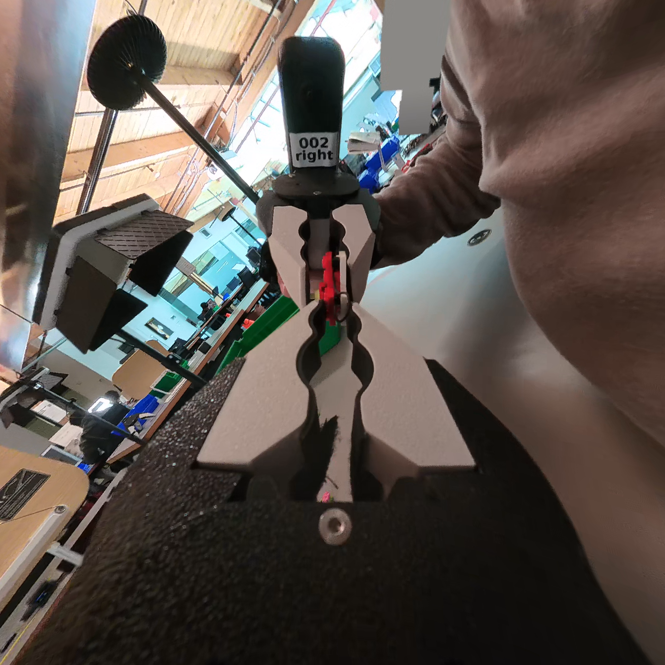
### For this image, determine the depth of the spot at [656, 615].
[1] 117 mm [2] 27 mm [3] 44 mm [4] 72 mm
1

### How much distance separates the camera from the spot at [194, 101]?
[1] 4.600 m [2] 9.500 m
1

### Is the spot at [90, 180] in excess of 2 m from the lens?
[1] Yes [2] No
1

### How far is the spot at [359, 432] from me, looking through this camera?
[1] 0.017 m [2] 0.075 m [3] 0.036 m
2

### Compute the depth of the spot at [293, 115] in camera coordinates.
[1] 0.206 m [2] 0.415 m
1

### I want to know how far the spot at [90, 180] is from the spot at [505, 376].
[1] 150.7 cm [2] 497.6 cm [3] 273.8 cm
2

